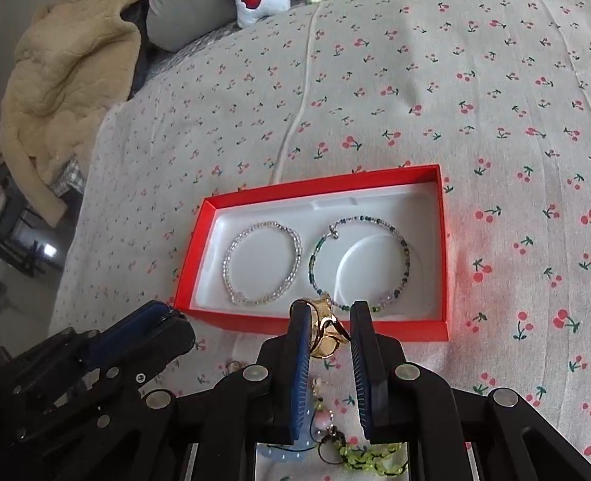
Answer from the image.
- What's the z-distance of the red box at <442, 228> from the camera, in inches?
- 5.9 in.
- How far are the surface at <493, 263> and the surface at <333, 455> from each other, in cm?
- 16.0 cm.
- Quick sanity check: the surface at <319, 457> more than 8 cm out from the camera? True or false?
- True.
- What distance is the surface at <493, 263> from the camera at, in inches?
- 6.9 in.
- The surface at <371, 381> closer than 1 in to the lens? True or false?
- False.
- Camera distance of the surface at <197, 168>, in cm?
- 36.2 cm.
